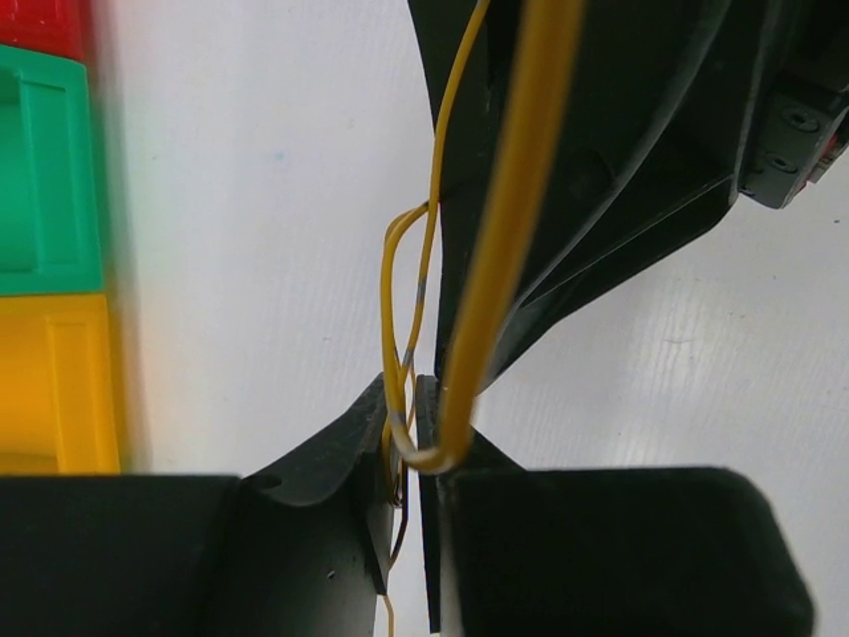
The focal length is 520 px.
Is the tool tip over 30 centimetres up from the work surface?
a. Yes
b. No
b.
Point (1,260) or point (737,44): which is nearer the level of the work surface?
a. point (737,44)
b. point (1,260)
b.
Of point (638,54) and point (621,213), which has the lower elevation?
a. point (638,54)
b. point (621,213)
b.
